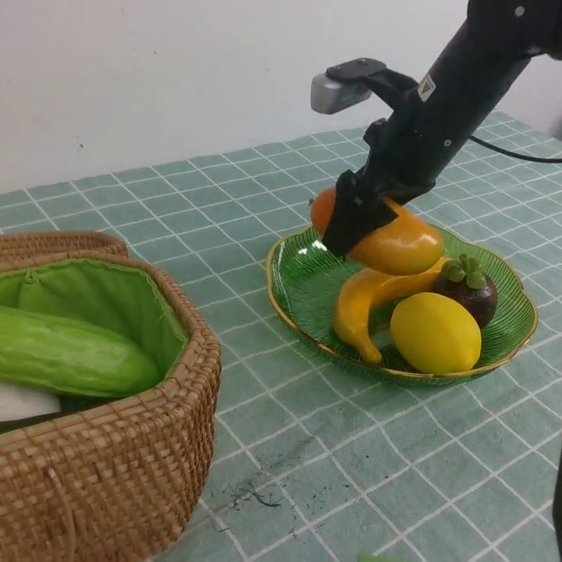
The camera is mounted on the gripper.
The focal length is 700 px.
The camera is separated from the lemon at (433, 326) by 56.6cm.
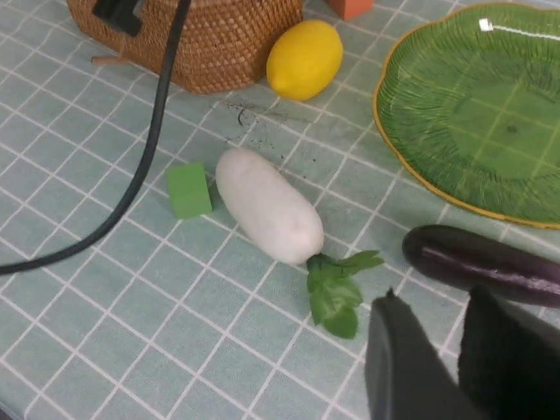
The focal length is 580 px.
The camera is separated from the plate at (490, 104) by 55.7cm.
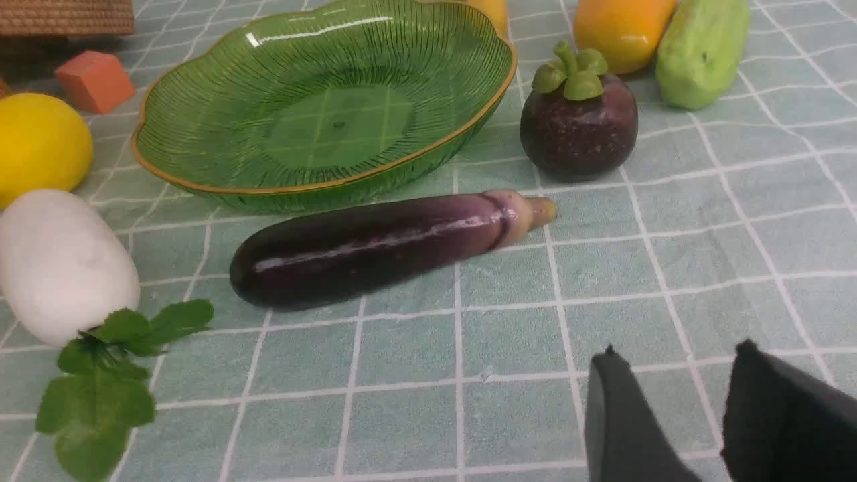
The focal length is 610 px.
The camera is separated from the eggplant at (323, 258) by 28.5cm.
